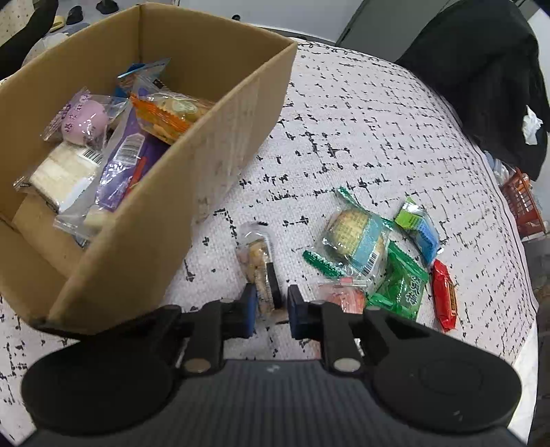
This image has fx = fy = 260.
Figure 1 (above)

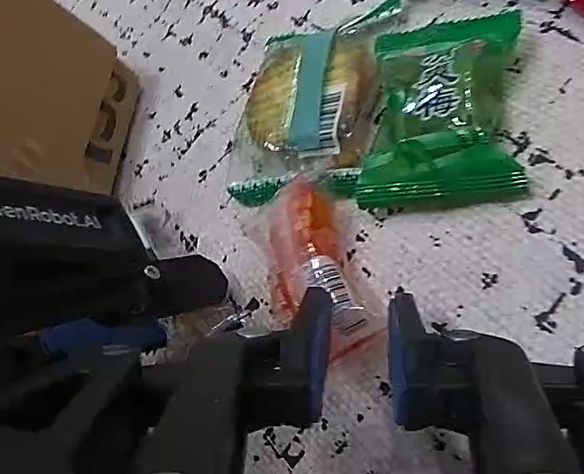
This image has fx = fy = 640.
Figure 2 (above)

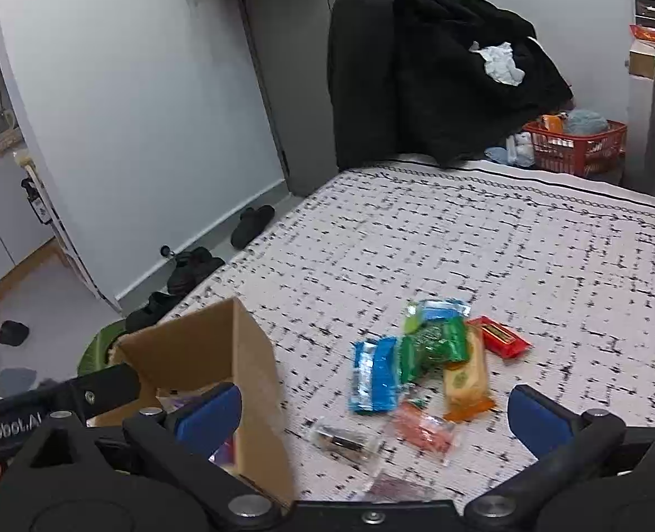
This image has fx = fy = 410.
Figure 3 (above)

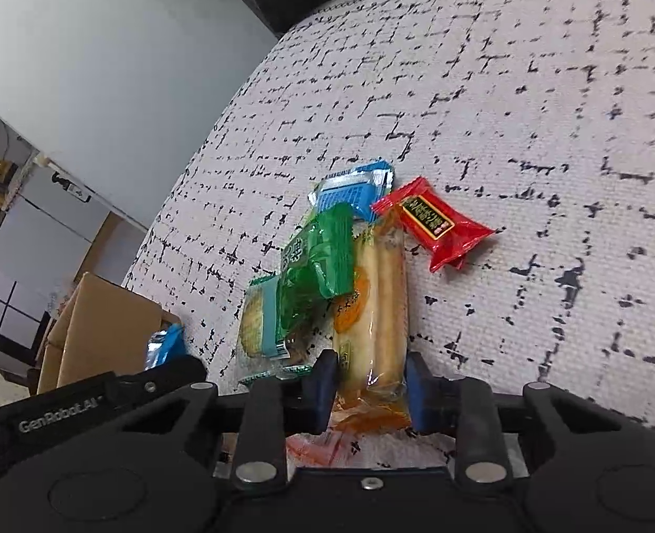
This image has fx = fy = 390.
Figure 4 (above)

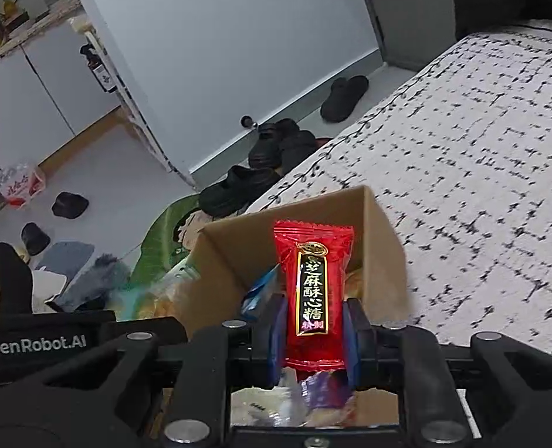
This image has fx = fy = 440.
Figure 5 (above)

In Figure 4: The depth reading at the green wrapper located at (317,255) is 18.3 centimeters.
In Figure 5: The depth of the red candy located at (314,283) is 14.8 centimeters.
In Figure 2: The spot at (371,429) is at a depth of 17.3 centimeters.
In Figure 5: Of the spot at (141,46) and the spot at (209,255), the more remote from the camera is the spot at (141,46).
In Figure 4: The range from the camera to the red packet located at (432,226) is 17.7 centimeters.
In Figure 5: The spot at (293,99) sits 158.2 centimeters from the camera.
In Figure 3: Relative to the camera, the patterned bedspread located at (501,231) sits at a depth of 51.8 centimeters.
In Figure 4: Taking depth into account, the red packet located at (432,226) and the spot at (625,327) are 9.8 centimeters apart.
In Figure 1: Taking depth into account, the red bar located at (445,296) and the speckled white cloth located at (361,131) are 20.6 centimeters apart.
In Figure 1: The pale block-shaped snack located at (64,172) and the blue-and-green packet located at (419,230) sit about 30.3 centimeters from each other.
